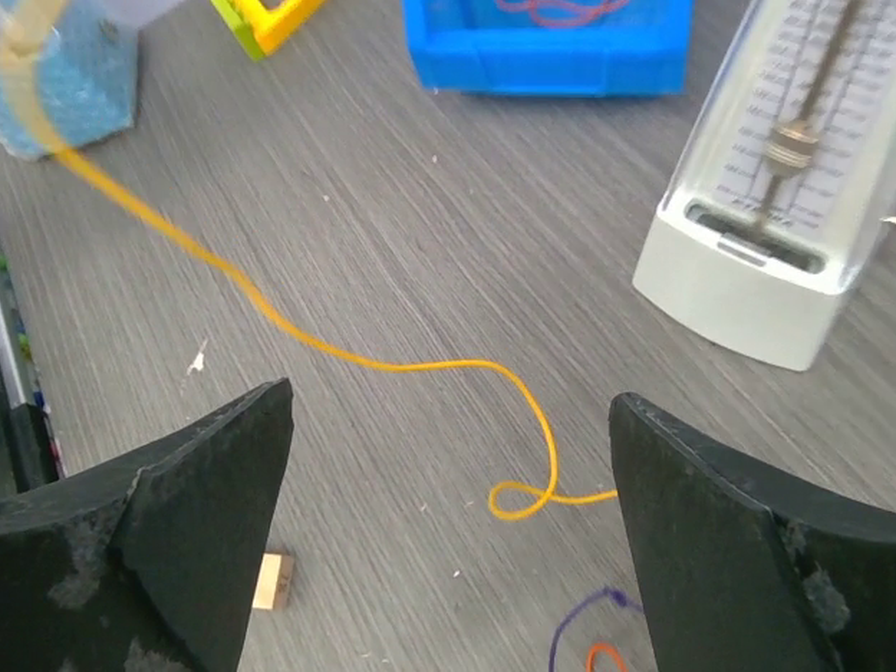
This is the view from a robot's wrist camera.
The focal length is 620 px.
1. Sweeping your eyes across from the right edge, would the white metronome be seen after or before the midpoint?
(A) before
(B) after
A
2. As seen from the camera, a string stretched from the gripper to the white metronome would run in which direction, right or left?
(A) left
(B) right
B
